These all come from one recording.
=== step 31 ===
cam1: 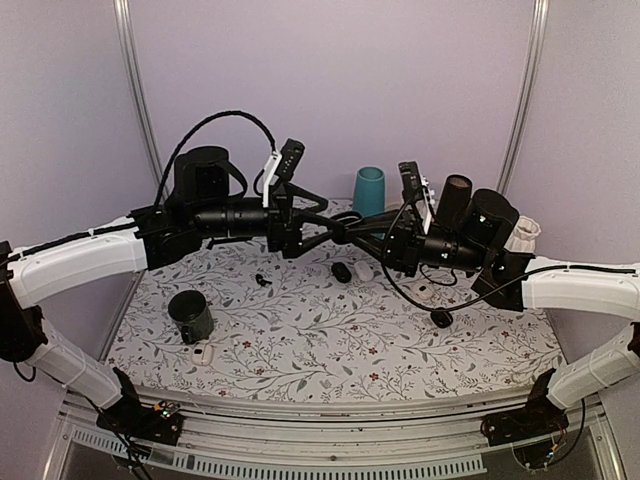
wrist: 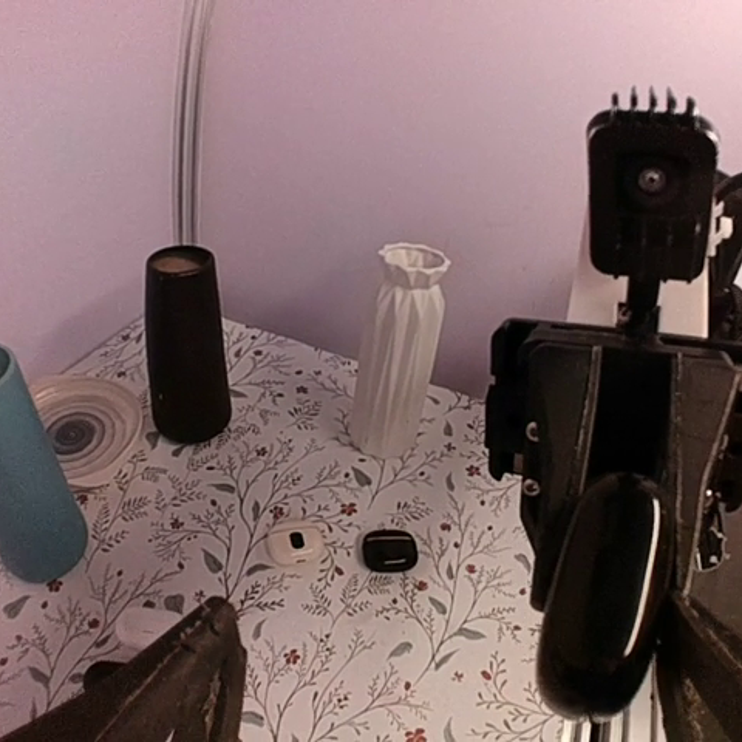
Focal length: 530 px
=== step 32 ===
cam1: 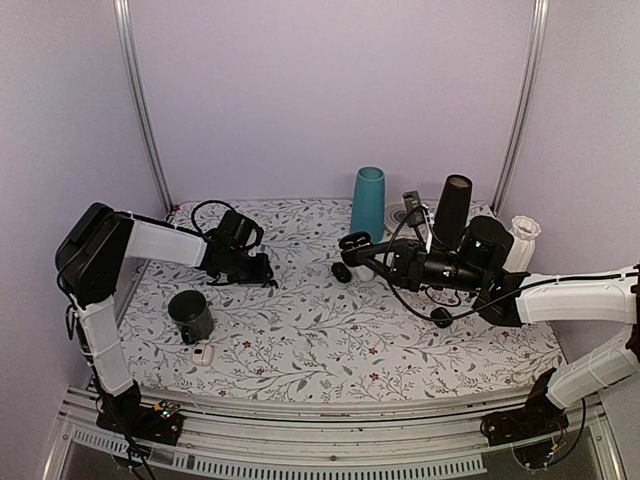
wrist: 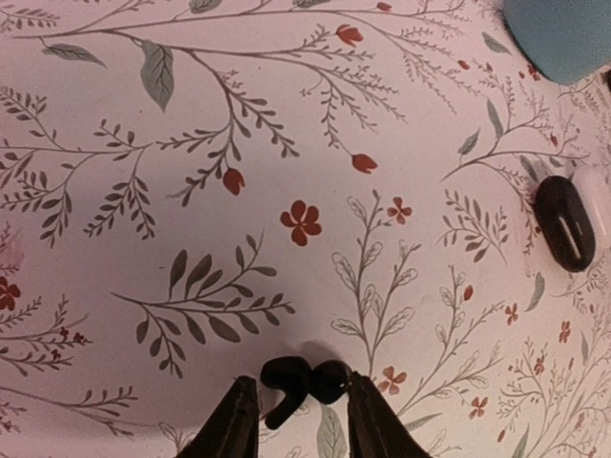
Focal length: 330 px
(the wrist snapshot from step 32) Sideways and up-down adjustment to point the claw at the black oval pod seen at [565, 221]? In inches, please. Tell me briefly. It needs 6.1 inches right and 0.9 inches up.
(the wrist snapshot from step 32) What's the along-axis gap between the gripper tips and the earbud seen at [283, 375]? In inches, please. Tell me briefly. 0.5 inches forward.
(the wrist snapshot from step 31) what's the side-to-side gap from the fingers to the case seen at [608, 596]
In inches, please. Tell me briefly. Approximately 1.1 inches right.
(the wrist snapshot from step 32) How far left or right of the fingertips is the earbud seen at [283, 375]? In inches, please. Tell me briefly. Roughly 0.3 inches left for the earbud seen at [283, 375].
